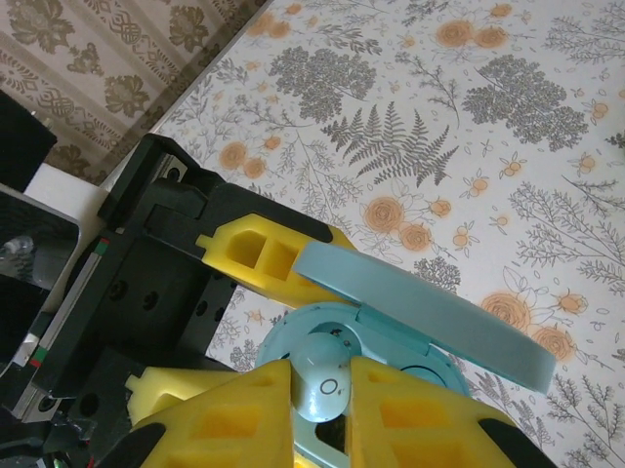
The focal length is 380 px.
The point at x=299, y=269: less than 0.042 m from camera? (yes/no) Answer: No
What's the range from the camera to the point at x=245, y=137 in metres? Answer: I'd estimate 0.499 m.
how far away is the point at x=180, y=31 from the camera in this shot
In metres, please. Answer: About 0.583 m from the camera.
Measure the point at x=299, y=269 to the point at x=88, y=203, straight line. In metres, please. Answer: Around 0.076 m, point to point.
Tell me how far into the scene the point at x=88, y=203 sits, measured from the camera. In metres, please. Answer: 0.117 m.
